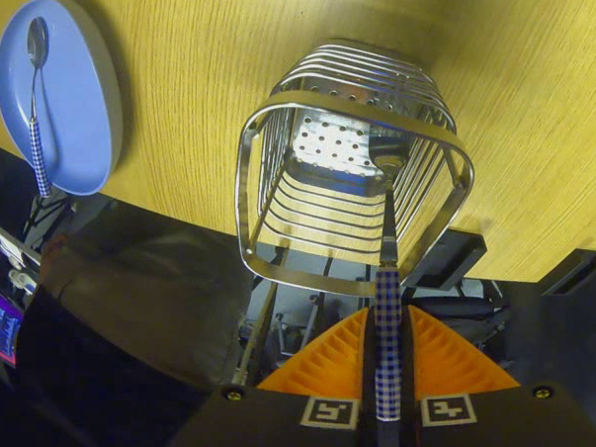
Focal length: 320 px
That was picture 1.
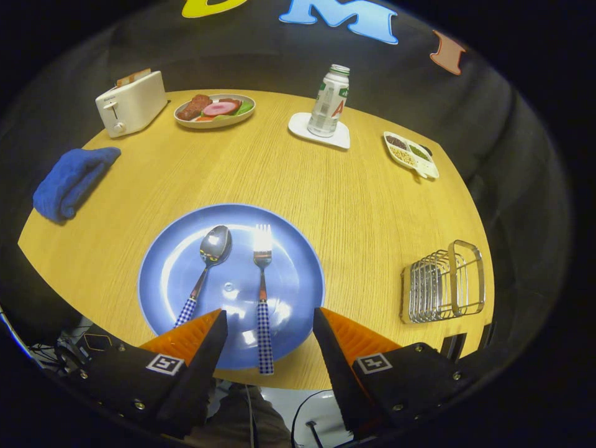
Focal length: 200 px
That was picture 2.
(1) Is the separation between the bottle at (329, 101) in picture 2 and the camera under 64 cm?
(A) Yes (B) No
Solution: (A)
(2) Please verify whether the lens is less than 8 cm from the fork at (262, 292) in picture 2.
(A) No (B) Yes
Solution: (A)
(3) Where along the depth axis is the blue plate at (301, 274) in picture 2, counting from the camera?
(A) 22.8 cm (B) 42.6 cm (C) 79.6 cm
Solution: (A)
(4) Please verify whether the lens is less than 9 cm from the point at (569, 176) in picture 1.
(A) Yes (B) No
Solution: (B)
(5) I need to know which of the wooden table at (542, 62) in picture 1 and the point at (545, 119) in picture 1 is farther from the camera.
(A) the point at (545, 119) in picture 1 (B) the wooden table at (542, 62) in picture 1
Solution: (A)
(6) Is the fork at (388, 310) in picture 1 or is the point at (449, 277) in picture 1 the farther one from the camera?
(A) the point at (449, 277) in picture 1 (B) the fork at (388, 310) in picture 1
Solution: (A)
